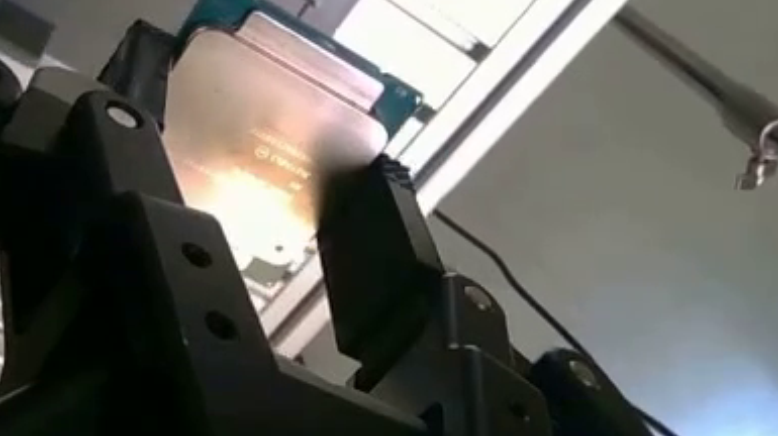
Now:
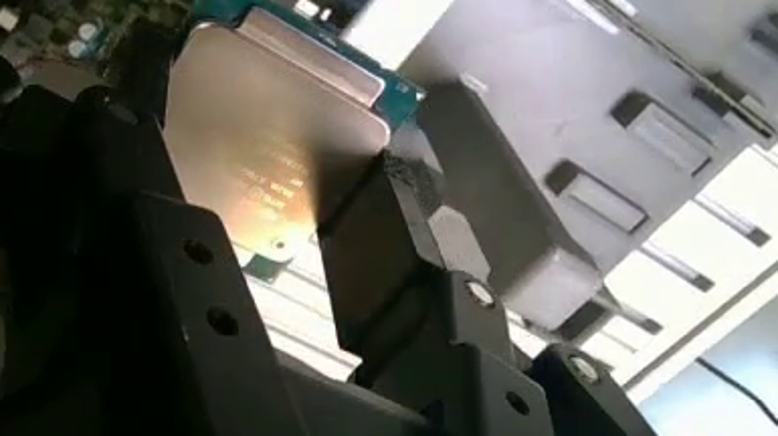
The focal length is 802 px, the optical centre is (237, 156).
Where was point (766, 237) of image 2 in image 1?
[484, 48]
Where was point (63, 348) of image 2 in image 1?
on the gripper
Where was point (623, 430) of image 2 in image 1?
on the gripper
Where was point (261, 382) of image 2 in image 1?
on the gripper
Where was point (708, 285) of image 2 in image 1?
[426, 113]
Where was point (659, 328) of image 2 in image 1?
hidden
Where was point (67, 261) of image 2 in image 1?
on the gripper
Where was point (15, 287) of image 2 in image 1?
on the gripper
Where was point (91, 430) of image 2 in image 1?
on the gripper
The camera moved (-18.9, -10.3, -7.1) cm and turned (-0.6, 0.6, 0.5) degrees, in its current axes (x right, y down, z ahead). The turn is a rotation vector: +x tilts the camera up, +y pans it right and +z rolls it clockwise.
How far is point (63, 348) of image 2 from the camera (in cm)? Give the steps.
In image 1: it moves with the camera, so can't triangulate
Estimated depth ≈ 8.9 cm
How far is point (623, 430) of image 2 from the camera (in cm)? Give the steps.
In image 1: it moves with the camera, so can't triangulate
Estimated depth ≈ 10.1 cm
